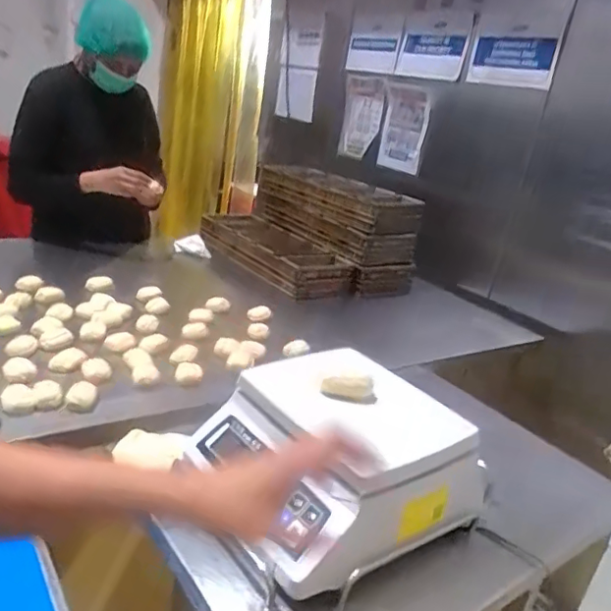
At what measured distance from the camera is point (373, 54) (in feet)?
6.970

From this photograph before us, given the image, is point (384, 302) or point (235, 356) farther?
point (384, 302)

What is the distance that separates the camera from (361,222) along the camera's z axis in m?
1.787

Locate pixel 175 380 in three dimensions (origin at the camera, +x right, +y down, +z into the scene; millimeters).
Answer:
(-244, 141, 1069)

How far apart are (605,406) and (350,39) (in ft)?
5.462

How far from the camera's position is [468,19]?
1.920 m

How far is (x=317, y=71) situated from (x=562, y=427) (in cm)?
185.7

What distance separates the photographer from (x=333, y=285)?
5.571 ft

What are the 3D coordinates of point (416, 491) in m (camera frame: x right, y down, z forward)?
(0.110, 0.186, 0.569)

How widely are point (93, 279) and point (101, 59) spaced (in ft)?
2.186

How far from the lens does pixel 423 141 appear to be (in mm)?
2181

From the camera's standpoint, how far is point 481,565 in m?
0.671

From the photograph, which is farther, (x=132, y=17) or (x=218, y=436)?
(x=132, y=17)

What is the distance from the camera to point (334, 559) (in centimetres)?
55.1

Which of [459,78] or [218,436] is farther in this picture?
[459,78]

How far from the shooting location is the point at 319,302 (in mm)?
1701

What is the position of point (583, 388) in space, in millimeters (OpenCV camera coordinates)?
(769, 229, 1575)

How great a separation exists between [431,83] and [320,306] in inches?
33.31

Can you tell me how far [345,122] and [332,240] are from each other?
862 mm

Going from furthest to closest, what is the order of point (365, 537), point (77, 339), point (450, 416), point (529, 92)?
point (529, 92) > point (77, 339) > point (450, 416) > point (365, 537)

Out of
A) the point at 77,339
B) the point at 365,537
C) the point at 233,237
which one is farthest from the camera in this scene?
the point at 233,237

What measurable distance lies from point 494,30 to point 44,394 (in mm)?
1532

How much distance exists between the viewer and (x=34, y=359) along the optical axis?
1058 mm
